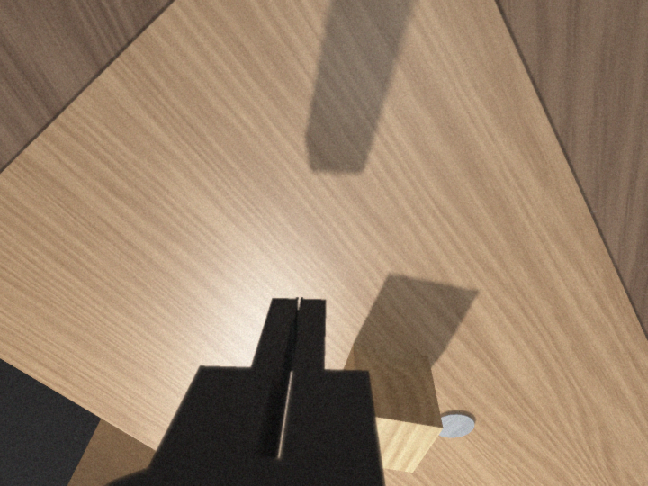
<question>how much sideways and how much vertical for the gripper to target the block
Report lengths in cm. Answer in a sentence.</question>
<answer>Adjust 4.5 centimeters to the right and 5.6 centimeters down.</answer>
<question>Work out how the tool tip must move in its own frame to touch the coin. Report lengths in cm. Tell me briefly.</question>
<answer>9.0 centimeters to the right, 10.7 centimeters down and 7.1 centimeters forward.</answer>
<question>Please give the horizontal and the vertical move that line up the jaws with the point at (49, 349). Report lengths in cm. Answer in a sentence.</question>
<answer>Go 14.5 centimeters to the left and 5.1 centimeters down.</answer>
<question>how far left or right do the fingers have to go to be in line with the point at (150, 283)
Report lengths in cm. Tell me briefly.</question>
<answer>7.5 centimeters to the left, roughly.</answer>
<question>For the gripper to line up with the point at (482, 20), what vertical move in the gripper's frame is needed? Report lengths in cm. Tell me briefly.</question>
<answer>Just 10.5 centimeters up.</answer>
